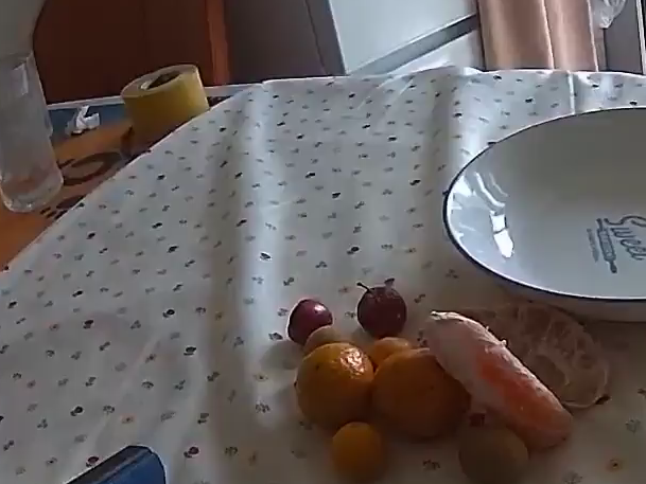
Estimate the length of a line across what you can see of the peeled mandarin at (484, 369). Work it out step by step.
Actual span ~ 7.3 cm
Edges: (433, 315), (556, 445)
Span in pixels = sqrt((556 - 433)**2 + (445 - 315)**2) = 179 px
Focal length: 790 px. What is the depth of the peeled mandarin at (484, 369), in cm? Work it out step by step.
Distance = focal length * actual span / span in pixels = 790 * 7.3 / 179 = 32.2 cm
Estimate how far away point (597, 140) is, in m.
0.490
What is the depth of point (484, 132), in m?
0.587
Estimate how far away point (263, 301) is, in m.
0.444
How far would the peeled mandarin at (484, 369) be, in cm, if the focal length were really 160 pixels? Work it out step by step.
Distance = focal length * actual span / span in pixels = 160 * 7.3 / 179 = 6.5 cm
